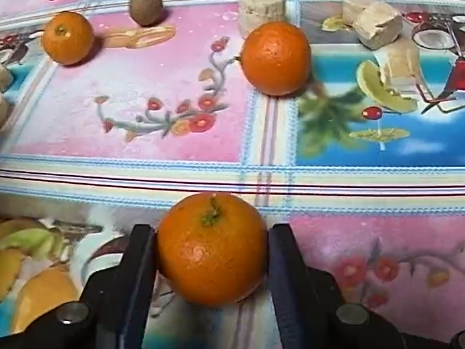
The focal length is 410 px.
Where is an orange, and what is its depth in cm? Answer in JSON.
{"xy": [211, 237], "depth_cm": 10.7}
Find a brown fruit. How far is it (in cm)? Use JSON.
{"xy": [144, 5], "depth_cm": 24.0}
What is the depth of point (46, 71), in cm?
24.3
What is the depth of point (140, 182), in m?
0.172
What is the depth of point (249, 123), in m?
0.183
